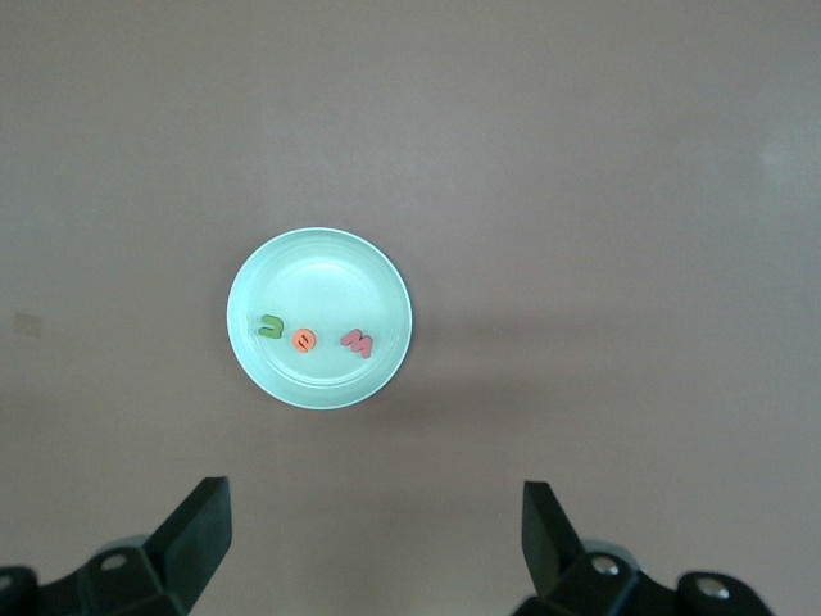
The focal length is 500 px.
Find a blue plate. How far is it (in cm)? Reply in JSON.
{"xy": [321, 320], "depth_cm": 55.4}
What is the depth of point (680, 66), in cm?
52.1
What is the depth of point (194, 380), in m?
0.567
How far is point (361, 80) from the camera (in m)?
0.522
